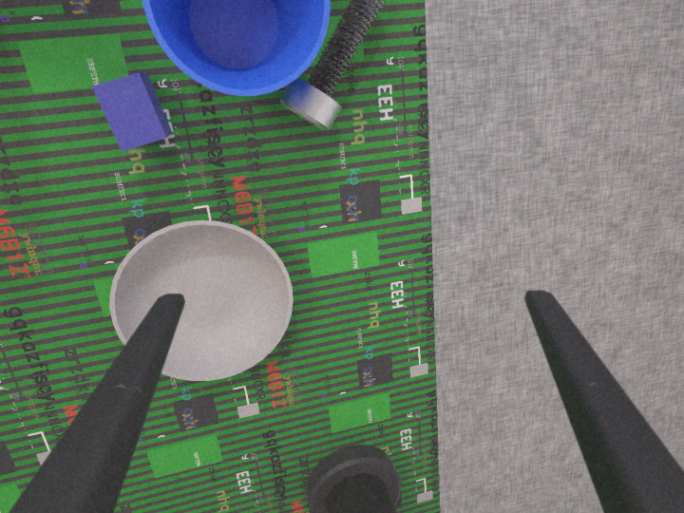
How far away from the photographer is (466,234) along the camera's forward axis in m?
1.17

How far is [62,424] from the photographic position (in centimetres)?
36.2

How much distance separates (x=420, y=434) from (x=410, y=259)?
0.603ft

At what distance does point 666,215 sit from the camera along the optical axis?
4.282ft

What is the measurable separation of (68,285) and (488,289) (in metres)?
1.09

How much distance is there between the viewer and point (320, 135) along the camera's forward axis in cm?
33.7

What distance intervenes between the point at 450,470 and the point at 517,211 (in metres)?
0.82

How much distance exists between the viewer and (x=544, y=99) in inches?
43.38

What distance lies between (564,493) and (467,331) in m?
0.81

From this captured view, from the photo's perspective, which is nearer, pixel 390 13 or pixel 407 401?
pixel 390 13

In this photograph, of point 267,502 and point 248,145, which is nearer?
point 248,145

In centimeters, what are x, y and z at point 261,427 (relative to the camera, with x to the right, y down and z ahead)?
(-7.0, 15.0, 40.7)

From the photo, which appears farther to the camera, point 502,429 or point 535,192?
point 502,429

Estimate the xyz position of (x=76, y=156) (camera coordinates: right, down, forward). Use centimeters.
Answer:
(-17.3, -6.5, 30.4)

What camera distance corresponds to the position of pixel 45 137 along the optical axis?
0.30 m

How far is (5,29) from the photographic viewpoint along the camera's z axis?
27.3cm

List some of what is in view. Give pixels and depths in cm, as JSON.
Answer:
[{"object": "block", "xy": [133, 110], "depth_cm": 27.0}, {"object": "cup", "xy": [240, 40], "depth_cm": 30.1}, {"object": "bolt", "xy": [331, 66], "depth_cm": 29.7}, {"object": "bowl", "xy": [216, 292], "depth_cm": 35.3}]

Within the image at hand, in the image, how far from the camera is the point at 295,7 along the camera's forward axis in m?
0.27
